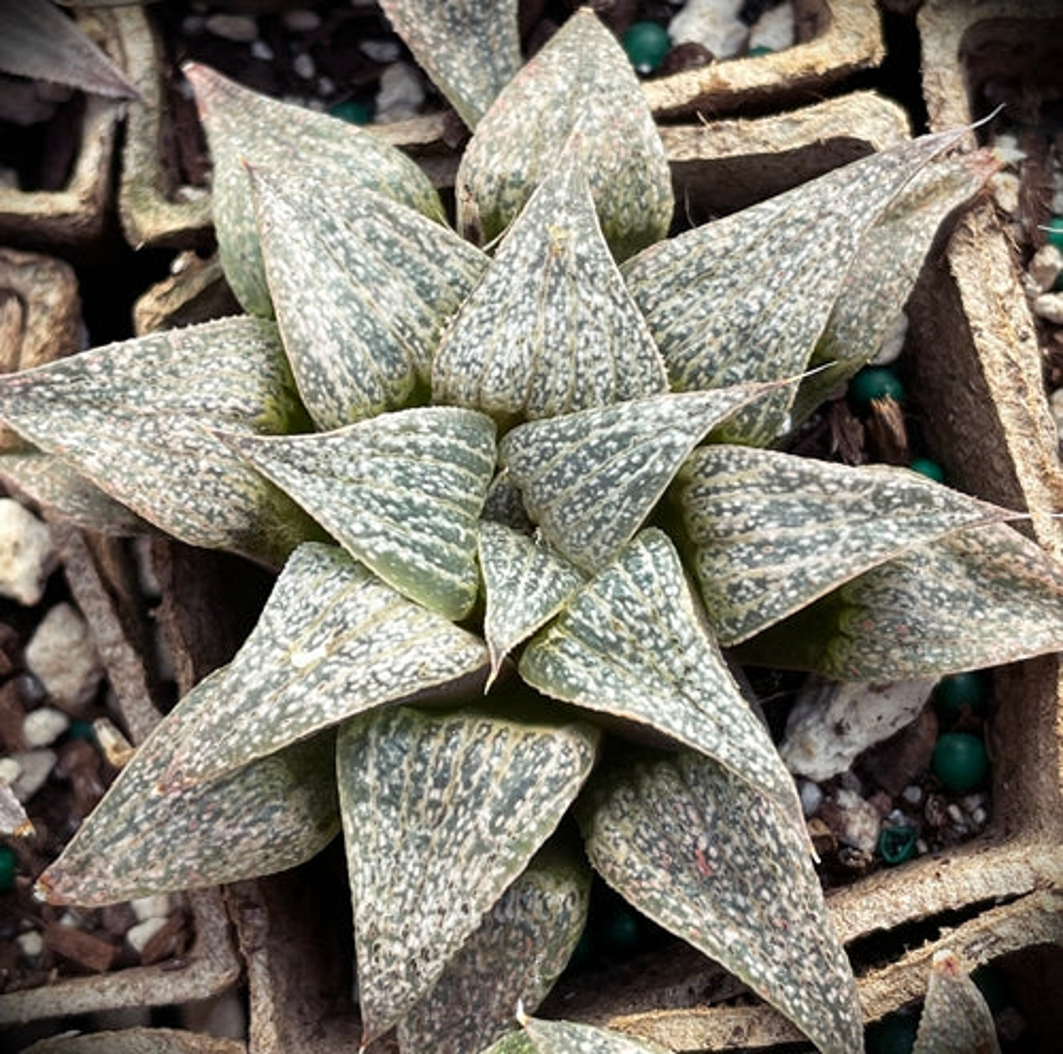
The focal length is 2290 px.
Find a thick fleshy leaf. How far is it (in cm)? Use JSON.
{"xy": [766, 281], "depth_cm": 14.9}
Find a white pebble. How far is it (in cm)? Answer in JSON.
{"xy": [64, 657], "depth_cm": 18.4}
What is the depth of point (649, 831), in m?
0.147
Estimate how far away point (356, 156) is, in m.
0.160
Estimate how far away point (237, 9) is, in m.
0.192
